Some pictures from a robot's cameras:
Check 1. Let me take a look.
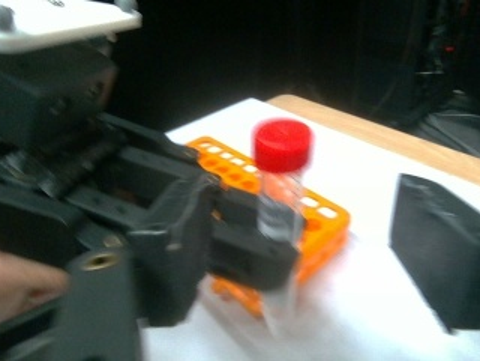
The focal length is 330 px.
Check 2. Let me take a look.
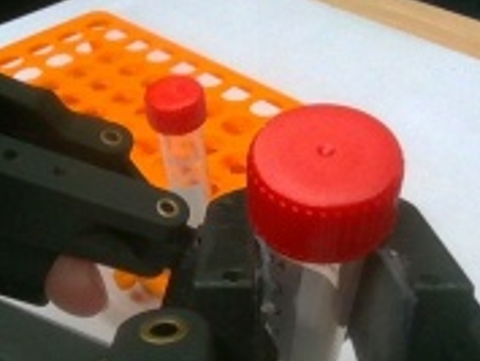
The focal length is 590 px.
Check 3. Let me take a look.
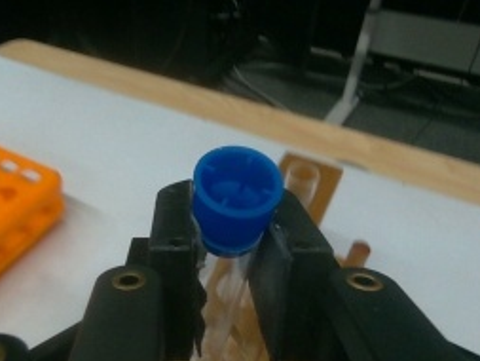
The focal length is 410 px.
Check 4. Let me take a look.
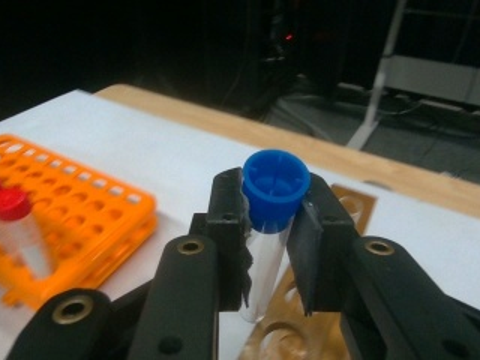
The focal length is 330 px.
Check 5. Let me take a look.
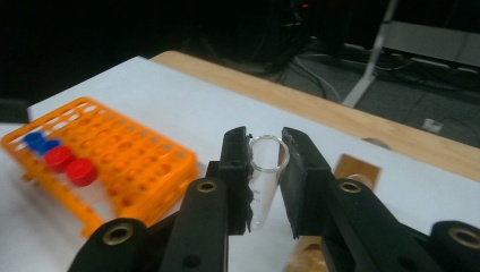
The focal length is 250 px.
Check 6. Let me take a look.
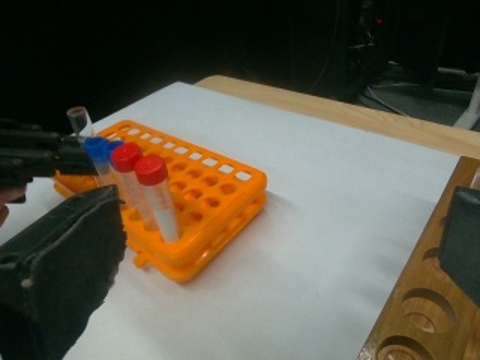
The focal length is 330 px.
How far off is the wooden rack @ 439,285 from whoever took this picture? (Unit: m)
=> 0.157 m.
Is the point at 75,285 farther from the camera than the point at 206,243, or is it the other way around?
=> The point at 206,243.
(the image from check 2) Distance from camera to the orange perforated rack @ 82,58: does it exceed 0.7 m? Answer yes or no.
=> No.
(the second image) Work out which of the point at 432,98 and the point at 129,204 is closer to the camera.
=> The point at 129,204.
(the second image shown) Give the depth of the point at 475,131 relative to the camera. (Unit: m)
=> 0.372 m.
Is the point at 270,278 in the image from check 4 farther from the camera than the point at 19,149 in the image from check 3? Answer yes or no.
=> No.
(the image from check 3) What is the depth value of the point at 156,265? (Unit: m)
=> 0.074 m.
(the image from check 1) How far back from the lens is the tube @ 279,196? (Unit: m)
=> 0.112 m.
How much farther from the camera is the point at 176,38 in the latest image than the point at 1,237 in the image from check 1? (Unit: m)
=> 1.258 m.
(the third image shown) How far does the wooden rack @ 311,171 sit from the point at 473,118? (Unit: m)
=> 1.843 m.
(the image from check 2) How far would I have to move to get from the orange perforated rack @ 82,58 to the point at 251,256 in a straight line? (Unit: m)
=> 0.322 m.
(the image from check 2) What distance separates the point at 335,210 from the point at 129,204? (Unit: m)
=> 0.062 m.
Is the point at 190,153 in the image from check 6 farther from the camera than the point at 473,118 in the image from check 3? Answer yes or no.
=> No.
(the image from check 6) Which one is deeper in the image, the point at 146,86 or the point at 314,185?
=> The point at 146,86.
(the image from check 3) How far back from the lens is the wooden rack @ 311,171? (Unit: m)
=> 0.204 m.
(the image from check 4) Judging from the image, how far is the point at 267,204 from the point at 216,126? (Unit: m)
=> 0.466 m.
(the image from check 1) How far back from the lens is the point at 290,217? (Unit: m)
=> 0.119 m.
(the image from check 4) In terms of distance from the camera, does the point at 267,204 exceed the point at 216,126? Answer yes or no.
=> No.
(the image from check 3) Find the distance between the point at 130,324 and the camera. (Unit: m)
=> 0.058 m.
